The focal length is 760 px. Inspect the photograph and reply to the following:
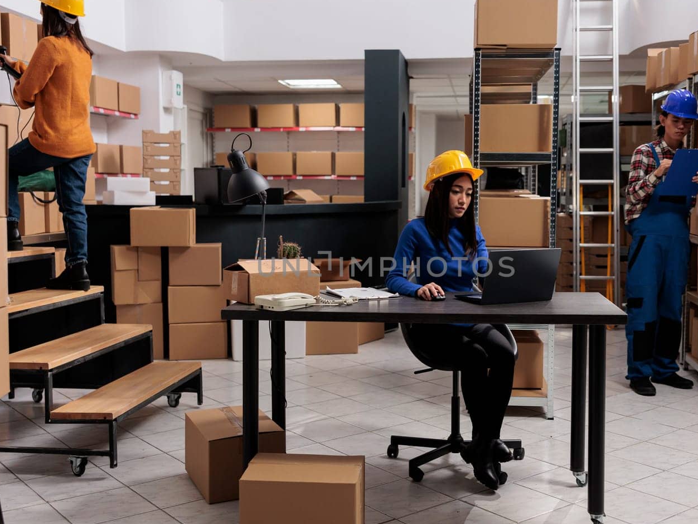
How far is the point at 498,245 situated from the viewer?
451cm

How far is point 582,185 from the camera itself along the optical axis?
7943 mm

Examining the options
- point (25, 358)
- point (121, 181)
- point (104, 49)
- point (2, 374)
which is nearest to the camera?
point (2, 374)

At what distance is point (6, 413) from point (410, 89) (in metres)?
8.21

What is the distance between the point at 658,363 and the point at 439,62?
4390mm

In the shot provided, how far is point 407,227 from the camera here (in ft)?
11.5

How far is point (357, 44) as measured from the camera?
7.96m

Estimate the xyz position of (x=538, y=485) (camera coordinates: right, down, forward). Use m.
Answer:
(0.83, 0.98, 3.31)

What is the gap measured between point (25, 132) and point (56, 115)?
5.41 ft

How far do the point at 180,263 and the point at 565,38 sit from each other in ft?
14.7

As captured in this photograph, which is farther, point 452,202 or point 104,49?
point 104,49

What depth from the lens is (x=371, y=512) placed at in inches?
120

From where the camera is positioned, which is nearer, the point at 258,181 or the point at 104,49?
the point at 258,181

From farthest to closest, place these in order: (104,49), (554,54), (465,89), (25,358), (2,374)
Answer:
(465,89) → (104,49) → (554,54) → (25,358) → (2,374)

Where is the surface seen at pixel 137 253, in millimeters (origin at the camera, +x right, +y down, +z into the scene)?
(-1584, -63, 5795)

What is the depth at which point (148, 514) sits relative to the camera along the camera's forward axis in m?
3.07

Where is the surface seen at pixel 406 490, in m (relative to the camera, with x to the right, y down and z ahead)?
(0.25, 0.99, 3.28)

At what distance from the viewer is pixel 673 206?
4773 mm

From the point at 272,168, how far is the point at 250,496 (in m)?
8.46

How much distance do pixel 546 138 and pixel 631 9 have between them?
12.5 ft

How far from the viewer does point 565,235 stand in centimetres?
794

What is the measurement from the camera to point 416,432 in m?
4.09

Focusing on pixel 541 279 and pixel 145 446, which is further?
pixel 145 446
